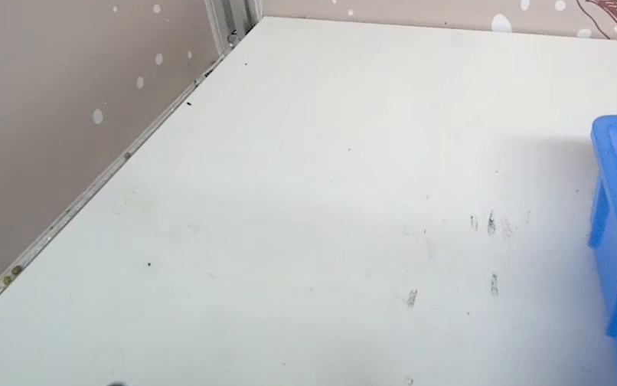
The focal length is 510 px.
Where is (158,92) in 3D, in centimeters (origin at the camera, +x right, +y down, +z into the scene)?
(-13.1, -8.7, 48.0)

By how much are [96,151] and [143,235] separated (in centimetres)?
15.1

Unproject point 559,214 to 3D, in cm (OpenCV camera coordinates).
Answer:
(13.6, 1.1, 26.6)

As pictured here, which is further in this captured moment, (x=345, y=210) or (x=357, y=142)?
(x=357, y=142)

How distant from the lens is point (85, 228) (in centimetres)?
32.0

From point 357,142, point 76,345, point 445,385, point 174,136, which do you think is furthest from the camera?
point 174,136

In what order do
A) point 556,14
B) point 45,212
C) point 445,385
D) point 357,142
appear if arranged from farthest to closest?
point 556,14 → point 45,212 → point 357,142 → point 445,385

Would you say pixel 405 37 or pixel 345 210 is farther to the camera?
pixel 405 37

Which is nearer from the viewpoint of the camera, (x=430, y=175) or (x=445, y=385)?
(x=445, y=385)

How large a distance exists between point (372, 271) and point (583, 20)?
0.32 metres

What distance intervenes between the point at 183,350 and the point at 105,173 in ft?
0.75

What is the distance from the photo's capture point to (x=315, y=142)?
34.5cm

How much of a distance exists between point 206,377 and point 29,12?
25.5 cm

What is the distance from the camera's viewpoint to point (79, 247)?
0.31 meters

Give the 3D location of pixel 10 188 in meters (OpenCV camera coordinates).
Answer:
(-0.188, -0.007, 0.369)

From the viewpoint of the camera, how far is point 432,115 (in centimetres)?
34.6

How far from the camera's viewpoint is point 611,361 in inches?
8.21

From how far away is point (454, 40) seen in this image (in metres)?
0.42

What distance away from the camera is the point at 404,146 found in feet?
1.07

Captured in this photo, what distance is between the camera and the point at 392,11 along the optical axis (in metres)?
0.49

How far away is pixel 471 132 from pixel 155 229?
19.9 centimetres

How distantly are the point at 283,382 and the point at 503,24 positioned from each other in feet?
1.20

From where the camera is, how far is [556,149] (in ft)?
0.99
